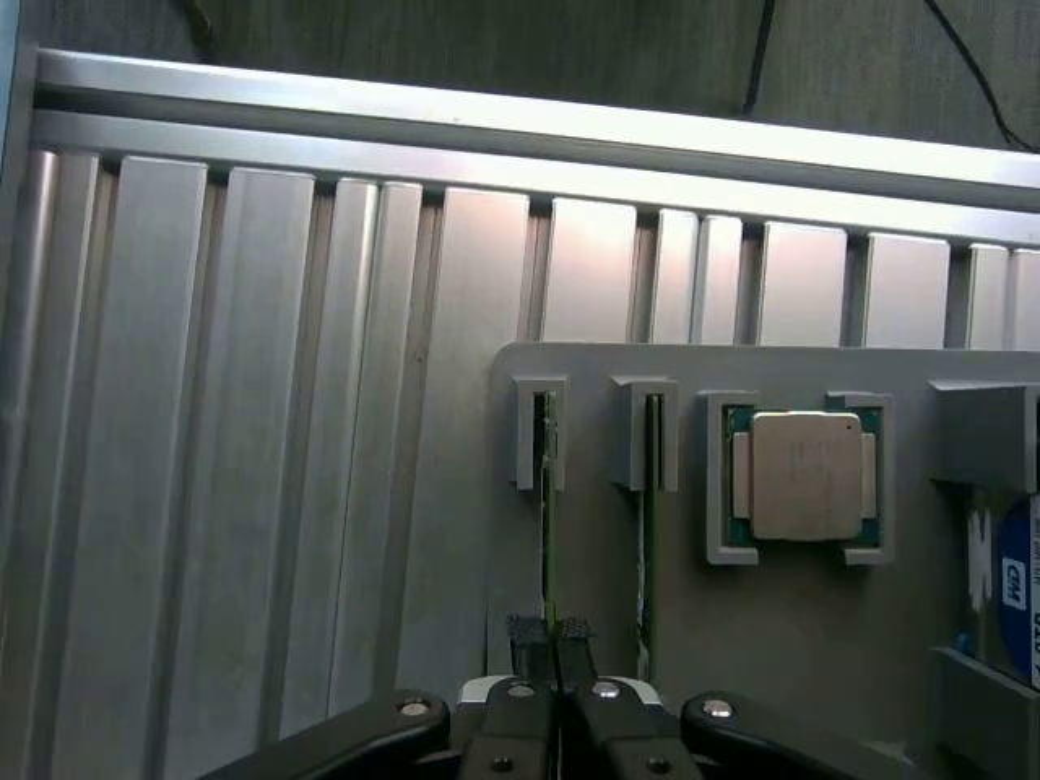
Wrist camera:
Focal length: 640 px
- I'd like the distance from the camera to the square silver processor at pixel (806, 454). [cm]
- About 21.3 cm.
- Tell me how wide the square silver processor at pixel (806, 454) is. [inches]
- About 1.5 in.
